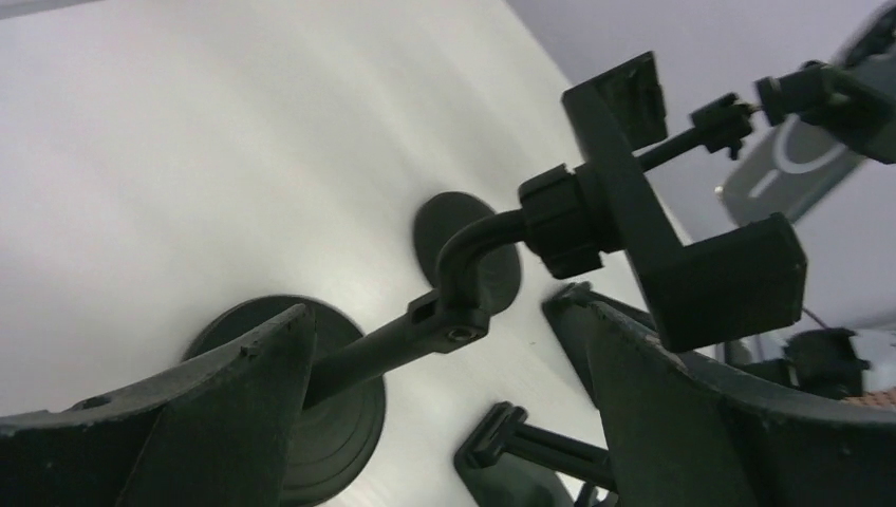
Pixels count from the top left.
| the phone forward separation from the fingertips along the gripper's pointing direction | 13.8 cm |
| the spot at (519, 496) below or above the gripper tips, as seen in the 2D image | Below |
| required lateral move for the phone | Right |
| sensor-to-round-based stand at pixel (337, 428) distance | 24.0 cm |
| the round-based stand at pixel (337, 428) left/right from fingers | Left: 6.0 cm |
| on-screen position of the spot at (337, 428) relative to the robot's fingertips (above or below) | Below |
